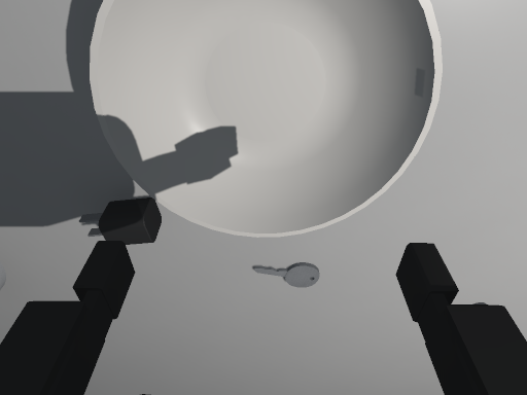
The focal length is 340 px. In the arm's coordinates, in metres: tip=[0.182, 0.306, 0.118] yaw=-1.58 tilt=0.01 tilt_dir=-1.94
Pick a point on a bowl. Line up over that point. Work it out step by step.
Bowl: pixel (266, 104)
Going straight down, the gripper lands at: (263, 109)
Error right in the picture: about 0.001 m
Error up in the picture: about 0.003 m
Picture right, in the arm's axes = (cos(yaw), sin(yaw)) = (cos(-1.58), sin(-1.58)) = (-0.009, -1.000)
Picture up, in the arm's axes = (-sin(yaw), cos(yaw)) = (1.000, -0.009)
Move = error right * picture right + error up * picture up = 0.001 * (-0.009, -1.000) + 0.003 * (1.000, -0.009) = (0.003, -0.001) m
Target = tip + move = (0.182, 0.306) + (0.003, -0.001) = (0.185, 0.305) m
Length of the move = sqrt(0.003^2 + (-0.001)^2) = 0.003 m
Lined up to begin with (within 0.02 m)? 0.003 < 0.02, so yes
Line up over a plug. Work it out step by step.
Plug: pixel (127, 221)
Going straight down, the gripper lands at: (263, 109)
Error right in the picture: about -0.082 m
Error up in the picture: about -0.064 m
Picture right, in the arm's axes = (cos(yaw), sin(yaw)) = (cos(-1.58), sin(-1.58)) = (-0.009, -1.000)
Picture up, in the arm's axes = (-sin(yaw), cos(yaw)) = (1.000, -0.009)
Move = error right * picture right + error up * picture up = -0.082 * (-0.009, -1.000) + (-0.064) * (1.000, -0.009) = (-0.063, 0.083) m
Target = tip + move = (0.182, 0.306) + (-0.063, 0.083) = (0.119, 0.389) m
Length of the move = sqrt((-0.063)^2 + 0.083^2) = 0.104 m
Lined up to begin with (within 0.02 m)? 0.104 >= 0.02, so no
